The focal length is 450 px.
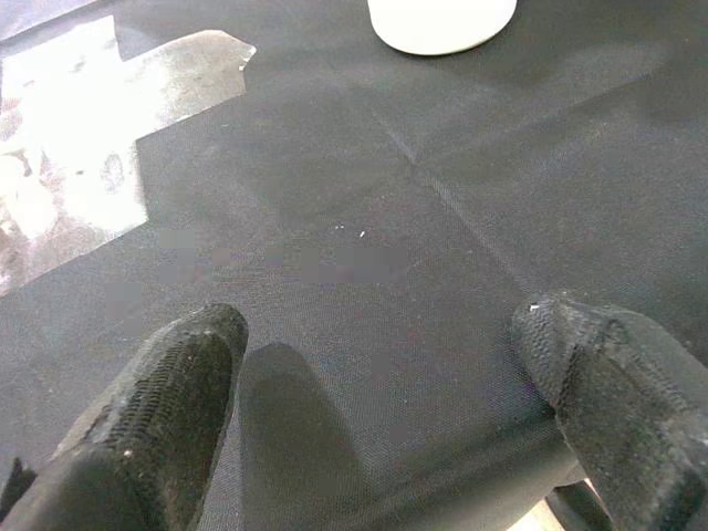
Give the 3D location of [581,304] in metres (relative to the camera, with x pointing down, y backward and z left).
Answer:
(0.007, -0.086, -0.043)

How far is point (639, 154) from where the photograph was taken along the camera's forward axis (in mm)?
129

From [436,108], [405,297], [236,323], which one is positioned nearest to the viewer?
[236,323]

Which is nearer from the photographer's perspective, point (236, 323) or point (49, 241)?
point (236, 323)

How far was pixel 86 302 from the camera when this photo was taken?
13.7 centimetres

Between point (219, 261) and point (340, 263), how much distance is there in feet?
0.125

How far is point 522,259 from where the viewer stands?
119mm

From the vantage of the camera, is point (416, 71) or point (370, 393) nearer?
point (370, 393)

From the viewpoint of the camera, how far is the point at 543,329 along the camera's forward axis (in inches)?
3.47

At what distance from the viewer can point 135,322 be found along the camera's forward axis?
0.130 metres

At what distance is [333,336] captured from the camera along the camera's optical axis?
0.384 ft

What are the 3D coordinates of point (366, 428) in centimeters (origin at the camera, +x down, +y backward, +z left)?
(3.8, -10.3, -0.3)

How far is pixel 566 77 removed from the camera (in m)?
0.151

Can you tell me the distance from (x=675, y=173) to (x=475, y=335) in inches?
2.96

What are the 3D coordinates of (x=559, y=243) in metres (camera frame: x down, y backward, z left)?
(-0.006, -0.119, -0.054)

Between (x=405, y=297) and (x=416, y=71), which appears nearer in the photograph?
(x=405, y=297)

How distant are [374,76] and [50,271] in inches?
5.24

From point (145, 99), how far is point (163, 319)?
112 millimetres

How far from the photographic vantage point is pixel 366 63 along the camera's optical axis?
17.6 centimetres

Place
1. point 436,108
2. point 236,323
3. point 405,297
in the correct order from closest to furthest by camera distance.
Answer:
point 236,323, point 405,297, point 436,108

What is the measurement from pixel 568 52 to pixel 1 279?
20.9 cm

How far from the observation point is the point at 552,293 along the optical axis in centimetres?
11.2

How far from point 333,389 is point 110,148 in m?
0.138
